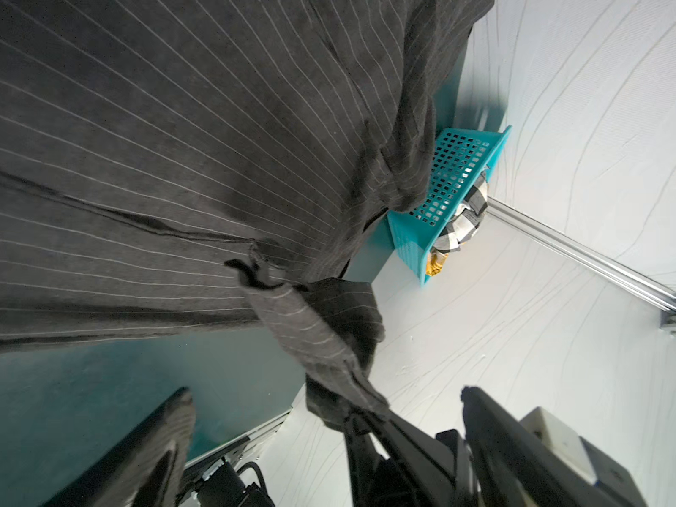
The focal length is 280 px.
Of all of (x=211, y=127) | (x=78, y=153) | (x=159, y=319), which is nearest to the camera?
(x=78, y=153)

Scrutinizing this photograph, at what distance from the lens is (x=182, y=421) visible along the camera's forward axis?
0.086 m

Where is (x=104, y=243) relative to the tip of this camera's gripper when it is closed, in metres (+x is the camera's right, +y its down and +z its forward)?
(-0.119, -0.054, 0.050)

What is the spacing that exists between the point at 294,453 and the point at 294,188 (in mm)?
735

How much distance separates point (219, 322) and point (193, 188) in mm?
138

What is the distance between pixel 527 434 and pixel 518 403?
28.43 inches

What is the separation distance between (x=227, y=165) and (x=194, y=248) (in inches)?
2.32

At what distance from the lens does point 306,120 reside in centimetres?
21.1

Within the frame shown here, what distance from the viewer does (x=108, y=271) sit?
6.15 inches

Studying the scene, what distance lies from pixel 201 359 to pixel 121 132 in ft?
0.729

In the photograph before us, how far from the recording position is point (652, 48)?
32.2 cm

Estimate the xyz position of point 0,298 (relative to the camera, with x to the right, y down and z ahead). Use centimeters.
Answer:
(-15.4, 1.9, 12.4)

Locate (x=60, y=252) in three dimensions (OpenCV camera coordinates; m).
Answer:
(-0.134, -0.001, 0.132)

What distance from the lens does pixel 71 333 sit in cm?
15.5

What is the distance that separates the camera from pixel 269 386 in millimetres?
492

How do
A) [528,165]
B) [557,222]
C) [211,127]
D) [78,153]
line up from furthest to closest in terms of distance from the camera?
1. [557,222]
2. [528,165]
3. [211,127]
4. [78,153]

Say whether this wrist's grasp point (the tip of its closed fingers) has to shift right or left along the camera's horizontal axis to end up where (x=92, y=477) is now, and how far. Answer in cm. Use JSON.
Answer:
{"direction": "left", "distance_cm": 4.8}

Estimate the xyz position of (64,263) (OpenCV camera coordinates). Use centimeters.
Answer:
(-13.7, 0.5, 13.6)

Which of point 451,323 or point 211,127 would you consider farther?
point 451,323

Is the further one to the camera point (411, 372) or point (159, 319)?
point (411, 372)

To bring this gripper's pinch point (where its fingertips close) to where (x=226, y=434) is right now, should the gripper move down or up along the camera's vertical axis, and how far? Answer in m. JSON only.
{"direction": "down", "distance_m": 0.219}

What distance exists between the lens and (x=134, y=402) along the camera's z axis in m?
0.237

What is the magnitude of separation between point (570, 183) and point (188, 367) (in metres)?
0.684

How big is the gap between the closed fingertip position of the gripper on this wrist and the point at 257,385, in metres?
0.396

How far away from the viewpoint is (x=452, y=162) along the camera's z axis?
510 mm

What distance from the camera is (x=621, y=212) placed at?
528 millimetres

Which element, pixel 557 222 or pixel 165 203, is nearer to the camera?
pixel 165 203
